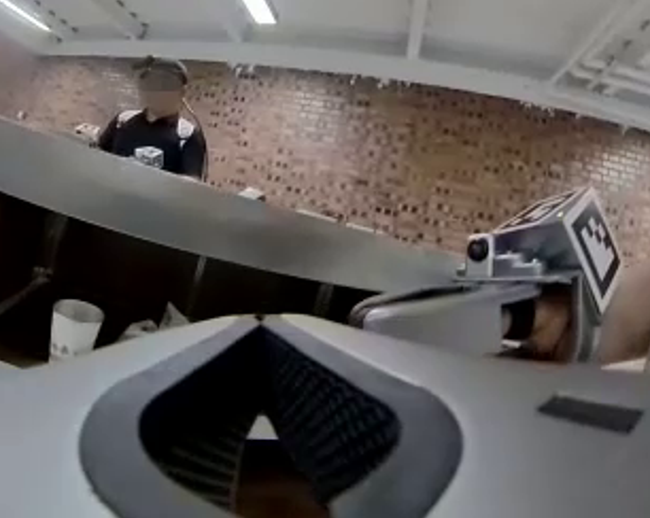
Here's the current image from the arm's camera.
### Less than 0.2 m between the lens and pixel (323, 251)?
no

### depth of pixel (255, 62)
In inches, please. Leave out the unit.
95.2

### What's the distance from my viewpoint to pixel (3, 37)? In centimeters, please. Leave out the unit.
205.4

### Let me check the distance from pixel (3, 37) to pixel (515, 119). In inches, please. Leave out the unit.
228.4

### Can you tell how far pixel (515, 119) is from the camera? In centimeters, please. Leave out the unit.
224.1

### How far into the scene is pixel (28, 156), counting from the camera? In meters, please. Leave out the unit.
0.227

